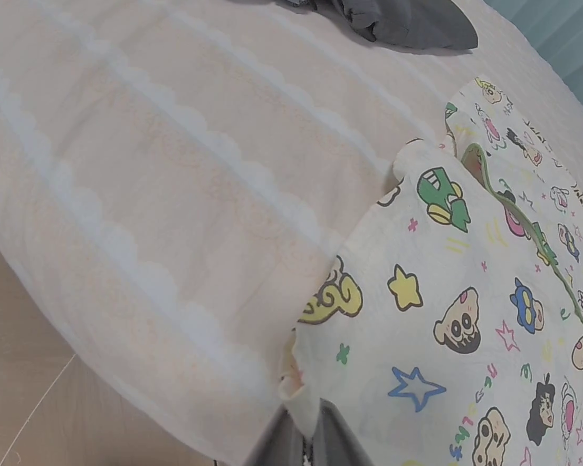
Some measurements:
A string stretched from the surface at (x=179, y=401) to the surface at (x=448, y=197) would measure 7.9 in.
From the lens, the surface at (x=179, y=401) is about 4.6 in away.
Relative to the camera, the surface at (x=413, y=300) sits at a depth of 5.2 in.
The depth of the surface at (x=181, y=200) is 5.4 in.
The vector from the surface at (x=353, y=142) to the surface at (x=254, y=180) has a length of 3.1 in.
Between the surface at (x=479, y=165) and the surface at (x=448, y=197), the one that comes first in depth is the surface at (x=448, y=197).
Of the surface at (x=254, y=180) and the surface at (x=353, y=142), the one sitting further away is the surface at (x=353, y=142).
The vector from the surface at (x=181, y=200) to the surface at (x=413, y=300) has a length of 5.2 in.
